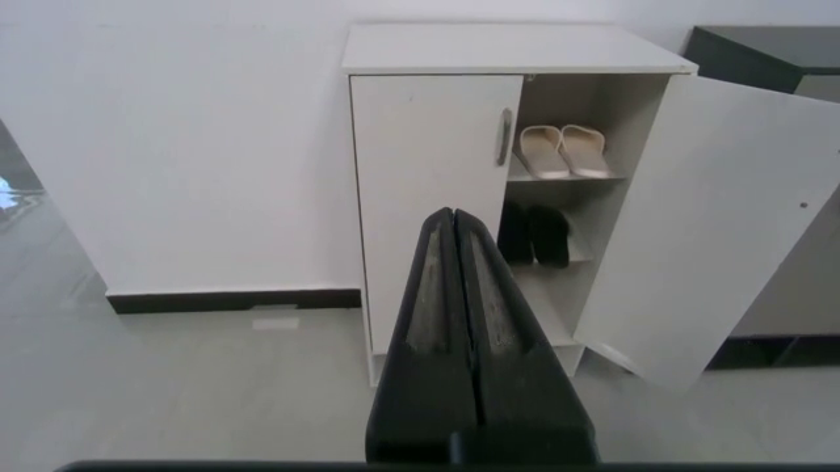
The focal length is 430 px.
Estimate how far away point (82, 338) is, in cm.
94.6
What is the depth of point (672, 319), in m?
0.692
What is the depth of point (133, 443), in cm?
76.5
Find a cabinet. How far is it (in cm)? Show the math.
Location: (511, 53)
Edge pixels: (360, 203), (820, 208)
Size in pixels = sqrt((820 - 360)^2 + (208 - 203)^2) = 460 px
Actual size ≈ 57.7 cm
Depth = focal length * actual size / size in pixels = 430 * 57.7 / 460 = 53.9 cm
